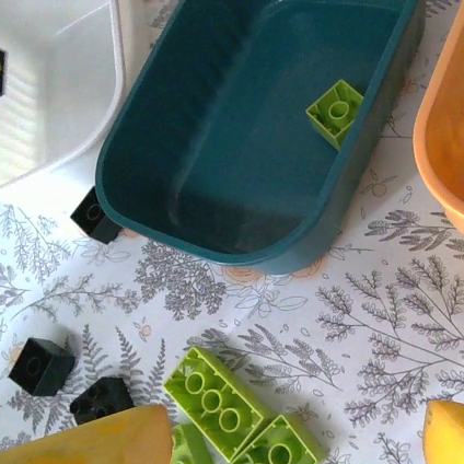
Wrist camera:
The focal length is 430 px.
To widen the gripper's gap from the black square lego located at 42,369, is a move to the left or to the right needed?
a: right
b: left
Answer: a
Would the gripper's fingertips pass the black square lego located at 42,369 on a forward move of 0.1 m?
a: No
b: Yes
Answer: a
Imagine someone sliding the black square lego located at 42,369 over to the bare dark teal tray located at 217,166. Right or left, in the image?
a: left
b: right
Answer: b
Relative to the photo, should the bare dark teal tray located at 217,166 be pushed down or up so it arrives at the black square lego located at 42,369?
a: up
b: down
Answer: b
